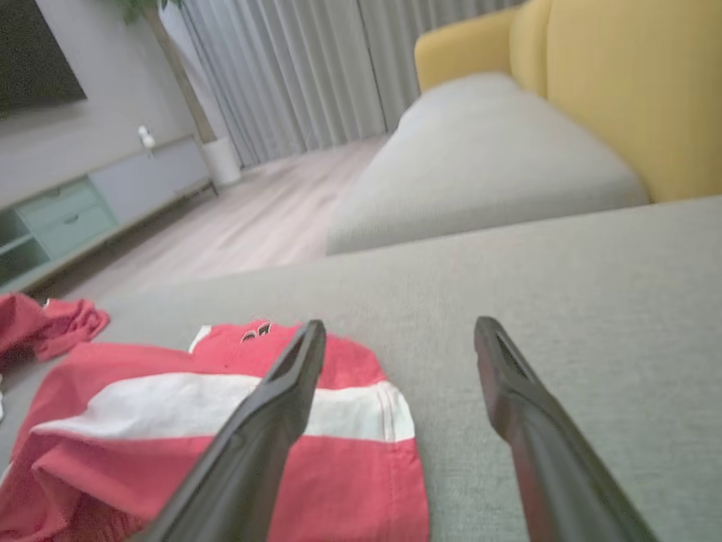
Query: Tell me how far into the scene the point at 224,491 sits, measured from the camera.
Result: About 0.06 m.
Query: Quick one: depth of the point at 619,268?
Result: About 0.28 m.
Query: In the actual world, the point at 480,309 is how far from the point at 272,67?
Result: About 3.98 m.
